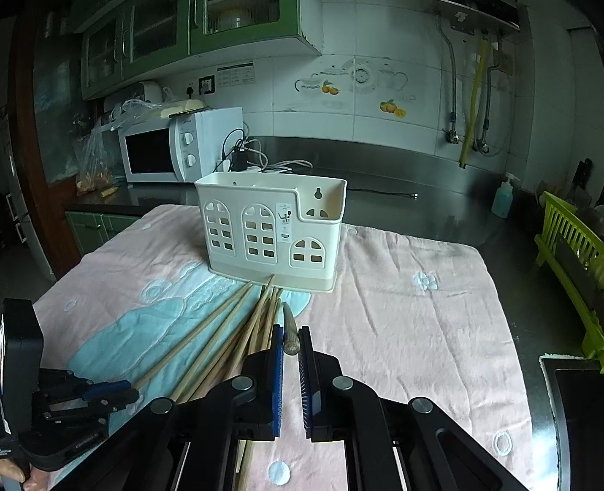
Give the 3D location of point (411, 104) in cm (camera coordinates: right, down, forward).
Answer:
(41.4, -53.7, 81.5)

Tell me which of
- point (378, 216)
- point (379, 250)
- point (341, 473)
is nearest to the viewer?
point (341, 473)

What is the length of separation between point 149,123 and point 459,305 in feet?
3.360

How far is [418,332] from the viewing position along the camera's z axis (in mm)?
290

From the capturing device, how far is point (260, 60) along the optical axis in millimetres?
863

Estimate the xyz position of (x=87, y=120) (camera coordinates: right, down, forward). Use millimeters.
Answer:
(-1157, -733, 940)

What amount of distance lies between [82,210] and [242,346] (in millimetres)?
1070

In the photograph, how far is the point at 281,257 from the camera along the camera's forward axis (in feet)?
1.106

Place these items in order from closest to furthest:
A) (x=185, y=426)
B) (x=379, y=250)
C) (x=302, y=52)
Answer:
1. (x=185, y=426)
2. (x=379, y=250)
3. (x=302, y=52)

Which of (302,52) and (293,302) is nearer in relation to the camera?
(293,302)

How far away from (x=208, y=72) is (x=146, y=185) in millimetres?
582

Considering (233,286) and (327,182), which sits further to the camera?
(233,286)

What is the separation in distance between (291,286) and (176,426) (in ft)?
0.983

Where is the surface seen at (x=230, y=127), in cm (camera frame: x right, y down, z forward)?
(-25.6, -44.2, 87.2)

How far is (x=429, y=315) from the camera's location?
0.315 meters

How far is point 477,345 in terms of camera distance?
0.264 meters

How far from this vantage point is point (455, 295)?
34.7 centimetres

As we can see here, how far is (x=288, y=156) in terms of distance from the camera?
40.75 inches

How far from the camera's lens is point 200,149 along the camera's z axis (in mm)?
742

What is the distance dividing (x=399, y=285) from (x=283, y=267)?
174 millimetres

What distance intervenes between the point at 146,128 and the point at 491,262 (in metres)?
1.111

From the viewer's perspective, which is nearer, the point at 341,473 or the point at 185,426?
the point at 185,426

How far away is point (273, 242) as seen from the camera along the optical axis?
32.8 cm
